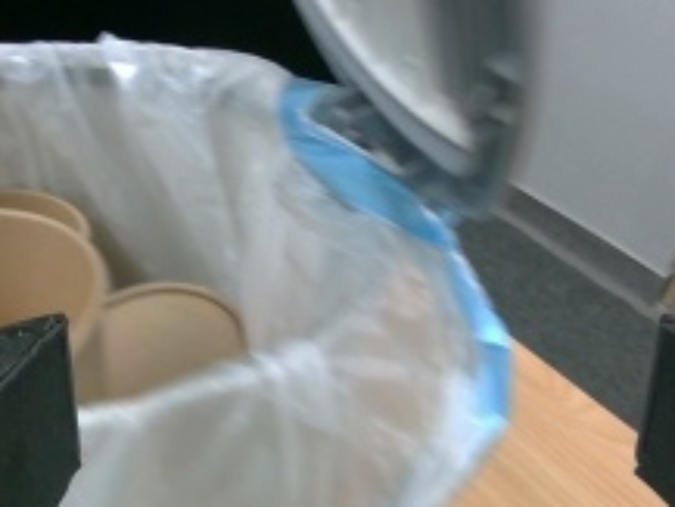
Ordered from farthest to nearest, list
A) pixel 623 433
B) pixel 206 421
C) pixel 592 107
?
pixel 592 107, pixel 623 433, pixel 206 421

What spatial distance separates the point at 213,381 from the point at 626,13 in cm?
152.1

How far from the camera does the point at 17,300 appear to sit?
0.217 m

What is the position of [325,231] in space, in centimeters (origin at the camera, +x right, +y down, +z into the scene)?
(-0.4, -0.6, 20.0)

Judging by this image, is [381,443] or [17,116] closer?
[381,443]

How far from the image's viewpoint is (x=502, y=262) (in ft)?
5.373

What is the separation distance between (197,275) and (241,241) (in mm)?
31

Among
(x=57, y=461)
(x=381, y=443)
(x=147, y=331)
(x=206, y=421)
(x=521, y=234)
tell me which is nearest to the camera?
(x=57, y=461)

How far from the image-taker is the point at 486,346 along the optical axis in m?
0.179

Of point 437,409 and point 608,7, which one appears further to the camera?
point 608,7

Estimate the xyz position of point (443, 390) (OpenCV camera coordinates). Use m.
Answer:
(0.026, 0.034, 0.165)

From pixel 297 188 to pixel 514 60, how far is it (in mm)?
106

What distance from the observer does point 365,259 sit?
175 millimetres

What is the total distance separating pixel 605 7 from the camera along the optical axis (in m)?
1.464

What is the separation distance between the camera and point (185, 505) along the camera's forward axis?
136 mm

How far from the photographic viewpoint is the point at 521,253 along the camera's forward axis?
5.501 ft

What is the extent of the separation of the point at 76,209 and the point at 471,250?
145.0cm

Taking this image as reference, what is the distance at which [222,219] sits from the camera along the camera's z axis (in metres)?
0.261

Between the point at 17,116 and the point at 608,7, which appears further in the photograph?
the point at 608,7

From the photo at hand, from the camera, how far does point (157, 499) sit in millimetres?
132

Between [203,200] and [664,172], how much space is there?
4.696 ft

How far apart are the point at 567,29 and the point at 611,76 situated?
144mm

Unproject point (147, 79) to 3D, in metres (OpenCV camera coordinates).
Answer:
(-0.072, -0.066, 0.257)
